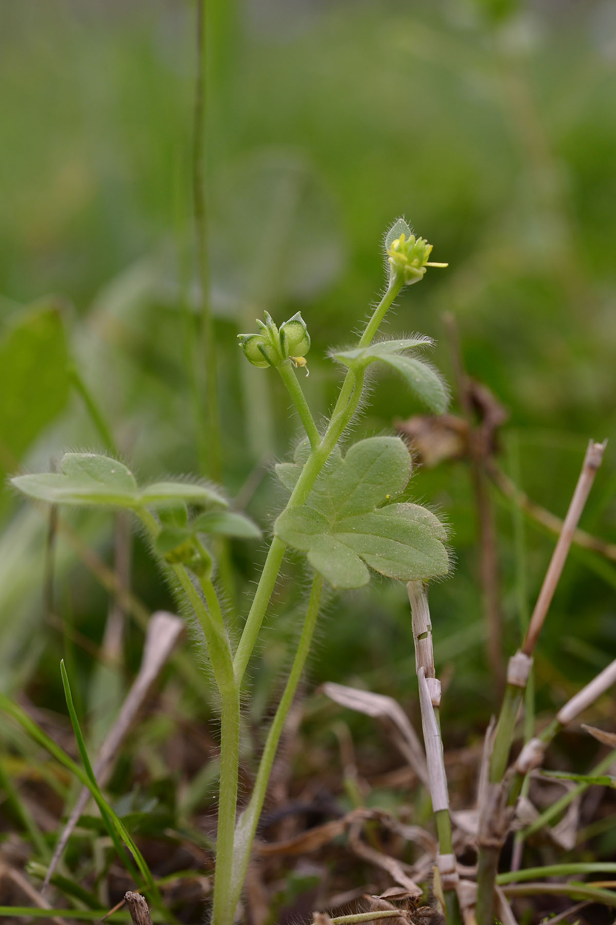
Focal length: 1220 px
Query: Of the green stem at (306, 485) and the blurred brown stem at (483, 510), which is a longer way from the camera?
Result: the blurred brown stem
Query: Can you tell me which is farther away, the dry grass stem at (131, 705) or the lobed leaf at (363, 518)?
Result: the dry grass stem
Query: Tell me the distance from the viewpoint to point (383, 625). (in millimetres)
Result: 168 mm
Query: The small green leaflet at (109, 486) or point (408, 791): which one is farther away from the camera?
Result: point (408, 791)
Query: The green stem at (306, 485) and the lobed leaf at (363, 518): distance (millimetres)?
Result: 6 mm
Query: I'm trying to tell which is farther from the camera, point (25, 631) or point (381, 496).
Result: point (25, 631)
